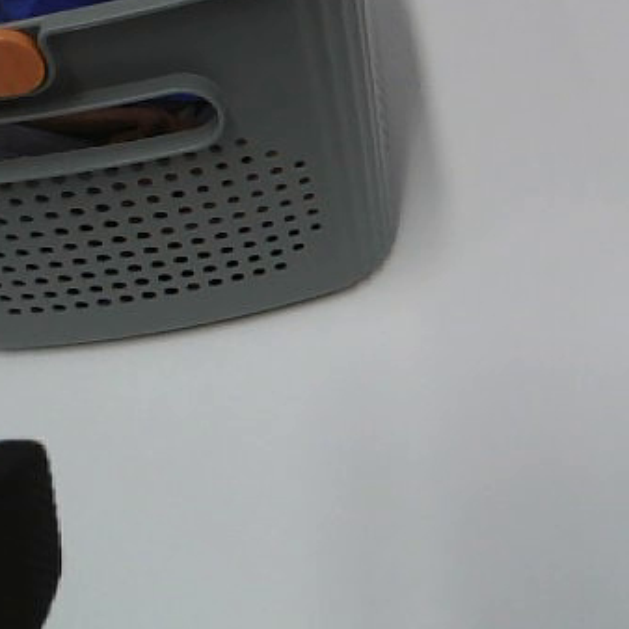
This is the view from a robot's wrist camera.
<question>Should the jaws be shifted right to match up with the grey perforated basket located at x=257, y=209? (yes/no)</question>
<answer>No.</answer>
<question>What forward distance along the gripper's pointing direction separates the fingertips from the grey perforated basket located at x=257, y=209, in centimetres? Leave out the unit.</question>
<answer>27.9</answer>
